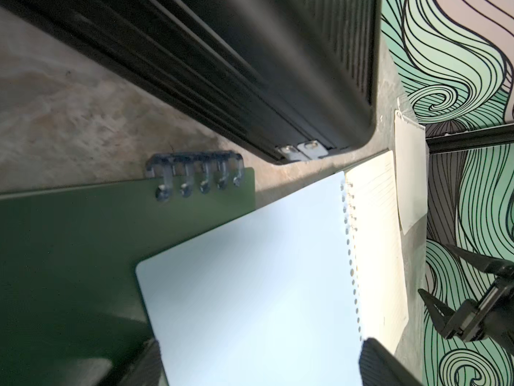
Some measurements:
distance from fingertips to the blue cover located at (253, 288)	4.0 cm
